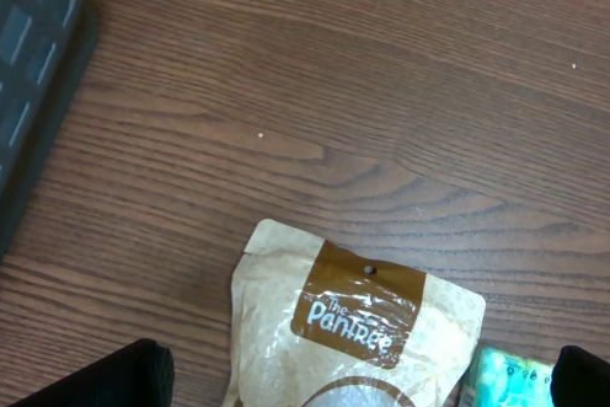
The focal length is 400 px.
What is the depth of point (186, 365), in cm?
24.2
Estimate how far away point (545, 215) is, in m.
0.280
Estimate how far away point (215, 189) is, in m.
0.260
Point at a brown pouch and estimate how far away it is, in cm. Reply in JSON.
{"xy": [338, 351], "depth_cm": 22.6}
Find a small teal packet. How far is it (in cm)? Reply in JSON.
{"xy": [504, 396], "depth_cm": 23.1}
